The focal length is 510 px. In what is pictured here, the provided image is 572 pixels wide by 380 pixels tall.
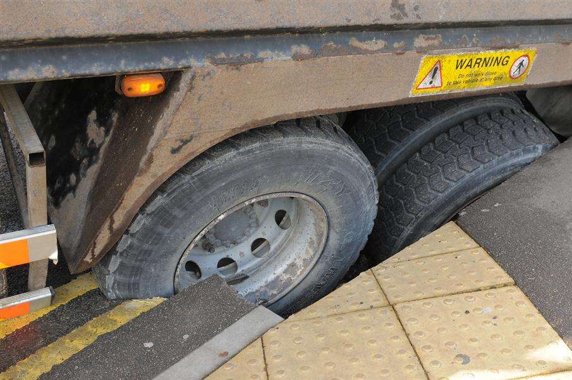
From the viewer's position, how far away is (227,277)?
2.35 m

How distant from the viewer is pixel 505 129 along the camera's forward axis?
2543 millimetres

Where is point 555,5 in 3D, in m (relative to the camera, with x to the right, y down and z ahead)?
(0.98, -0.67, 1.86)

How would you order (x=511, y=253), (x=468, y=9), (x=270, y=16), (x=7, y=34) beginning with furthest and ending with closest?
1. (x=511, y=253)
2. (x=468, y=9)
3. (x=270, y=16)
4. (x=7, y=34)

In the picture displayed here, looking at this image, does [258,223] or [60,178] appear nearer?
[60,178]

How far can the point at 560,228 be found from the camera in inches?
85.1

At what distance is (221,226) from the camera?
222 cm

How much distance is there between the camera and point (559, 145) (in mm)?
2611

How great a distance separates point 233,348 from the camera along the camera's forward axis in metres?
1.77

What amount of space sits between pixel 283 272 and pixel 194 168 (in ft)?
2.90

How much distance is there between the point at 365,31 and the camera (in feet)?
5.30

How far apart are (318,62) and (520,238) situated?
119cm

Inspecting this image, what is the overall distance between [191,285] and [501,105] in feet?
5.88

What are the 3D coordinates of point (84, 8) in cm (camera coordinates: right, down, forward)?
(-48, -43, 121)

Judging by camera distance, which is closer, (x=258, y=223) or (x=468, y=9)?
(x=468, y=9)

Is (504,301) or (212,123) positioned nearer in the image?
(212,123)

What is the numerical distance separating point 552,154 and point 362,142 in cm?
94

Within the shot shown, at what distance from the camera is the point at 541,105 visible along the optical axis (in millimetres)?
2949

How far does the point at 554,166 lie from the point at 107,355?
2.16 meters

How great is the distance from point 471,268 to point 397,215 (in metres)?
0.61

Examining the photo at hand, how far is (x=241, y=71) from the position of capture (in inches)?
58.5

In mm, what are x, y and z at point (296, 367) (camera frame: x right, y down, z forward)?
(35, 584, 1676)

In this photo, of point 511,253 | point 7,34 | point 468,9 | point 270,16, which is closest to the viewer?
point 7,34
